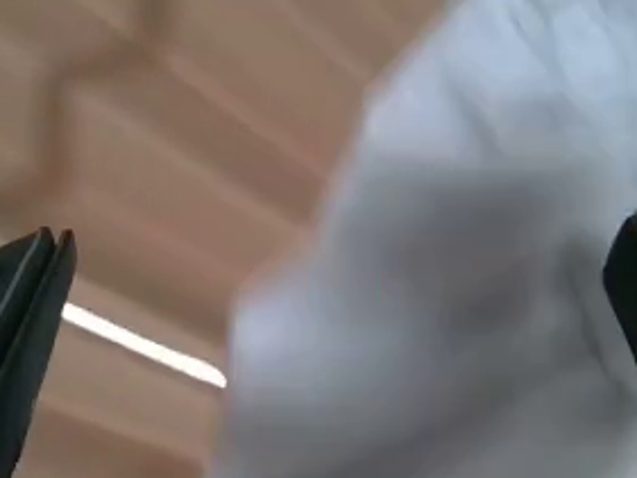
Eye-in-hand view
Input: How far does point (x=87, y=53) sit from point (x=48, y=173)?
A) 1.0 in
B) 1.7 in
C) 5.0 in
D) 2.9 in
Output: C)
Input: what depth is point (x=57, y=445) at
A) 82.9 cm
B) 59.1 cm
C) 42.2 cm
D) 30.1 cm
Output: A)
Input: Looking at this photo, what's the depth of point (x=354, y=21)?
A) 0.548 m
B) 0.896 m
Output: B)
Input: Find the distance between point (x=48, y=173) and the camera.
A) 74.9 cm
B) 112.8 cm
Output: A)
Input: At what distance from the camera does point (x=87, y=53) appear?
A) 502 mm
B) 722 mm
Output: B)
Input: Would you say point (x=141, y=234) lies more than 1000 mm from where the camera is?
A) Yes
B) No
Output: B)
